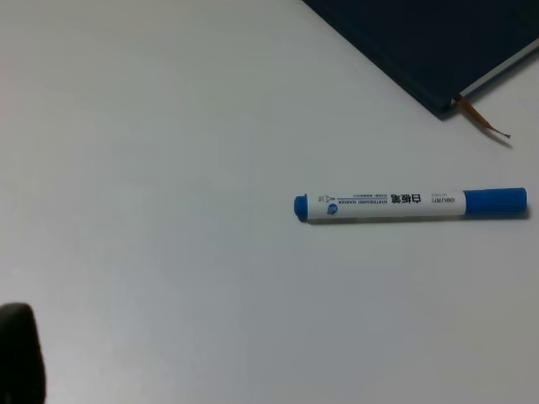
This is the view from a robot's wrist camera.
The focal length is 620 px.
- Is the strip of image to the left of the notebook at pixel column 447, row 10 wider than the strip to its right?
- yes
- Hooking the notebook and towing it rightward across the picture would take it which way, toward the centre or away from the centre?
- away from the centre
